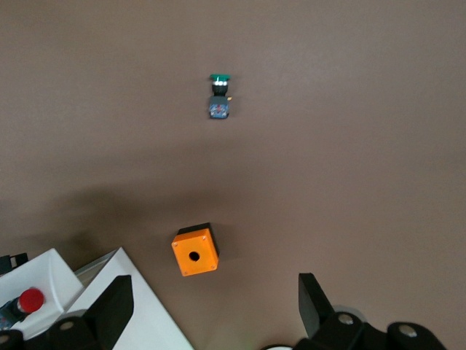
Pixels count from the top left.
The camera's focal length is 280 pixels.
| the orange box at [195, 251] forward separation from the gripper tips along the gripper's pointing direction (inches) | 15.3 |
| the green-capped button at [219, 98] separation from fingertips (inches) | 15.9 |
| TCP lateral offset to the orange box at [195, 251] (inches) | 2.5 to the left |
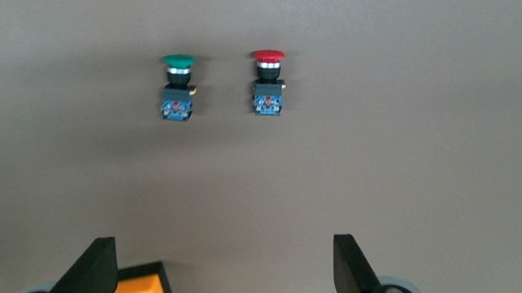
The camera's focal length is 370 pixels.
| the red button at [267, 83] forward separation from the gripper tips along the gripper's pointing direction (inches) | 11.8 |
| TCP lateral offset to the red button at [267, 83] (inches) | 1.4 to the right |
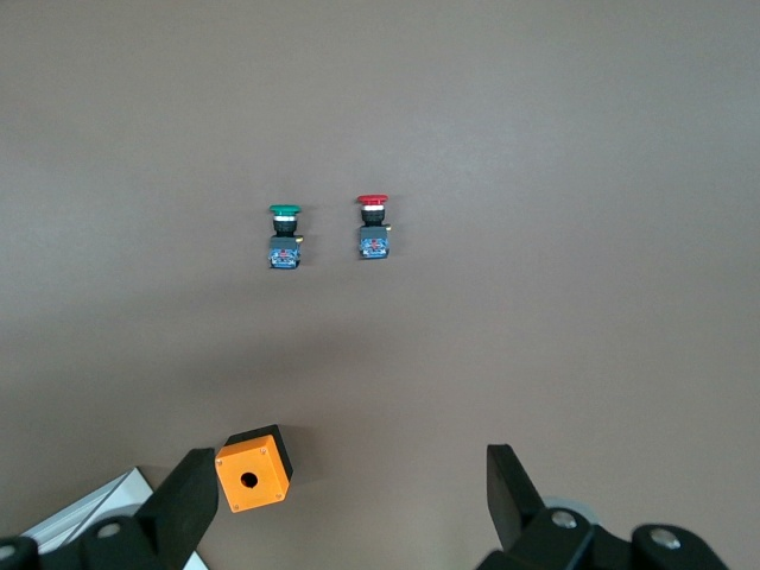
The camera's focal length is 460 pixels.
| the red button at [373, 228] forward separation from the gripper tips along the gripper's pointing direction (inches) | 16.3 |
